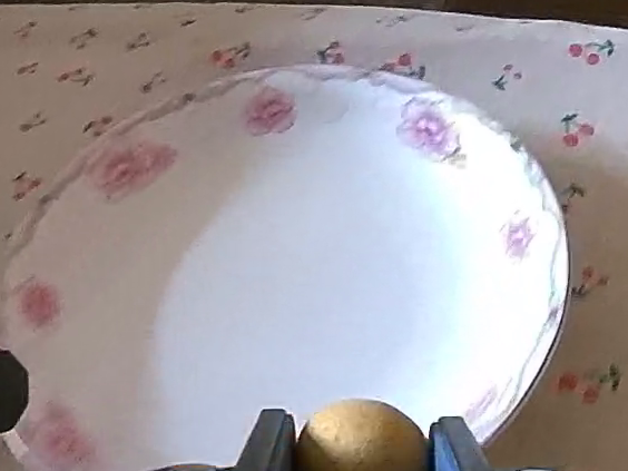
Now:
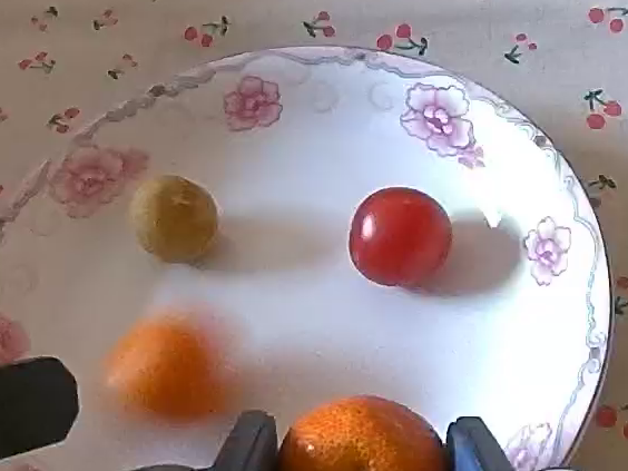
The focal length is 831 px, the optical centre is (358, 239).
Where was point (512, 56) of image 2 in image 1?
[500, 83]
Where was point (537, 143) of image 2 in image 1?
[513, 147]
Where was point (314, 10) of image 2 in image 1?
[327, 39]
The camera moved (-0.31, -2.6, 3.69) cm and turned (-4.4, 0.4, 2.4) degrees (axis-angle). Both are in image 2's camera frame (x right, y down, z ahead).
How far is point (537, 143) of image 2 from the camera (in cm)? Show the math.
Same point in image 1: (513, 147)
Lens distortion: small
Without the rotation = (513, 147) rotated by (4.4, -0.4, -2.4) degrees = (503, 75)
Disparity in y = 75 - 143 = -68 px
Pixels from centre = 75 - 239 = -164 px
Depth = (focal length × move down - pixels from centre × move ahead) / disparity = (831 × (-2.6) - (-164) × 3.69) / (-68) = (-2160.6 - (-605.16)) / (-68) = -1555.44 / (-68) = 22.9 cm
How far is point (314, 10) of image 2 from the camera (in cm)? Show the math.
Same point in image 1: (327, 39)
Lens distortion: too large to triangulate
Depth ≈ 32.3 cm
